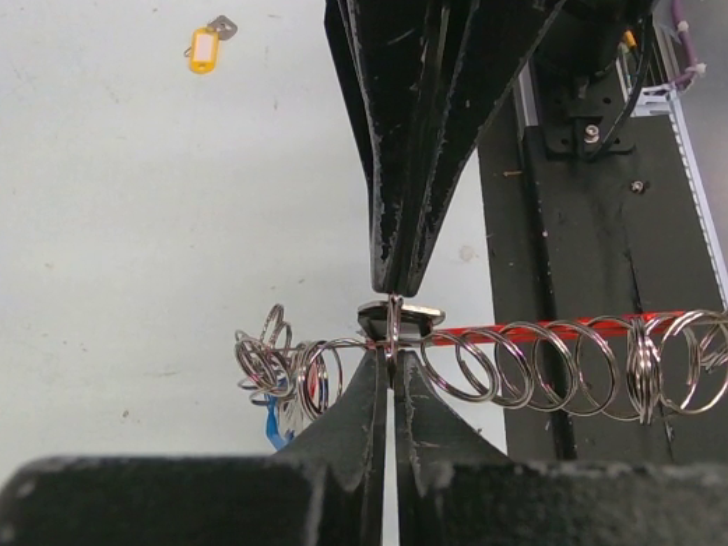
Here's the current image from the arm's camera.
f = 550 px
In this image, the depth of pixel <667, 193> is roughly 40.0 cm.
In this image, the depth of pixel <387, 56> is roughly 10.2 cm.
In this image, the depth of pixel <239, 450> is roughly 34.6 cm.
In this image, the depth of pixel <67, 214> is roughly 43.4 cm.
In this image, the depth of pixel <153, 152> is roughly 45.4 cm.
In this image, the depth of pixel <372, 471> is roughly 7.2 cm.
